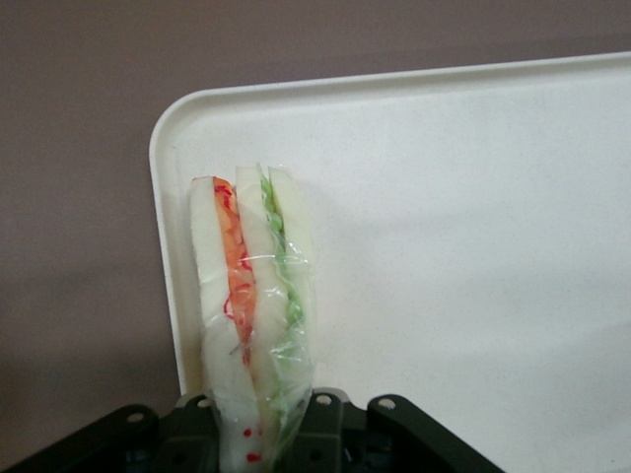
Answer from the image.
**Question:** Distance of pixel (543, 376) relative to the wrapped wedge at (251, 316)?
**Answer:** roughly 19cm

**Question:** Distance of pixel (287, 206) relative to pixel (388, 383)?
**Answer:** roughly 12cm

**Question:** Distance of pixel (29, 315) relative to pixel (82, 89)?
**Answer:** roughly 12cm

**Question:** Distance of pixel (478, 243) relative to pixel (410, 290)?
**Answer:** roughly 5cm

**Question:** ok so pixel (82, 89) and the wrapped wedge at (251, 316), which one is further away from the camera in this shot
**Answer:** pixel (82, 89)

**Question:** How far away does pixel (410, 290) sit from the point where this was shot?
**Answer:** roughly 22cm

